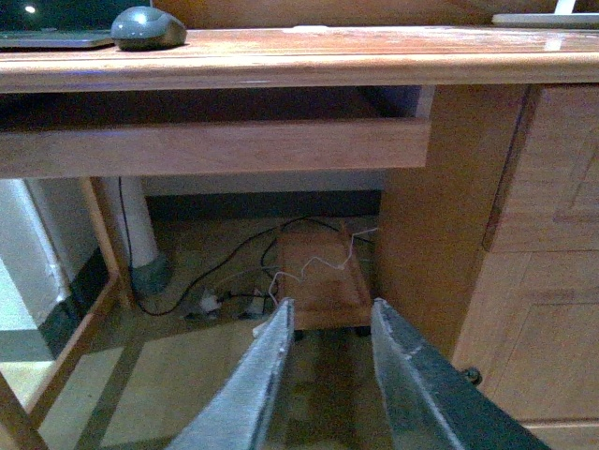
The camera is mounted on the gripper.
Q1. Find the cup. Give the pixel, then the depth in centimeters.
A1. Cup not found

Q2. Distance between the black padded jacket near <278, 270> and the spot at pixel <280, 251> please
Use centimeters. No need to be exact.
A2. Not in frame

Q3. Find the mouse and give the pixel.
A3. <148, 26>

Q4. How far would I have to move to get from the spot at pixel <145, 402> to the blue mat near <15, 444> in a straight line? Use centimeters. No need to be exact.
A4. Not in the image

